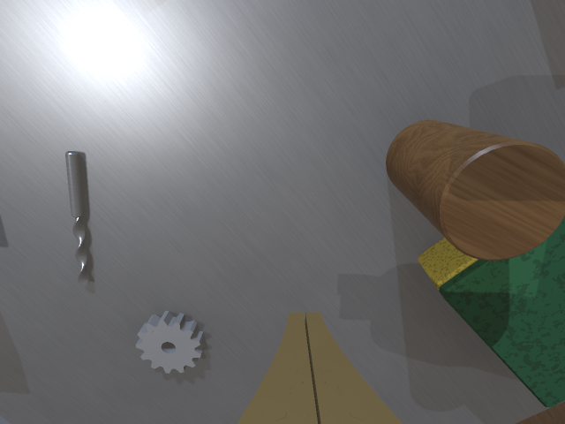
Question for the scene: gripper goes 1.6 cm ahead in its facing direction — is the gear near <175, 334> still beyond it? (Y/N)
Y
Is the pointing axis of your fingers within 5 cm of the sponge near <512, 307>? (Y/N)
N
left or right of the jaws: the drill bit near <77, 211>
Left, no doubt.
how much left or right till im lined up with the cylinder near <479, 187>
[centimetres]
Should be 4.6 cm right.
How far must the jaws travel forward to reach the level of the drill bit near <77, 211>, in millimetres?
The drill bit near <77, 211> is 44 mm ahead.
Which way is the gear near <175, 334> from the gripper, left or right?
Looks like left.
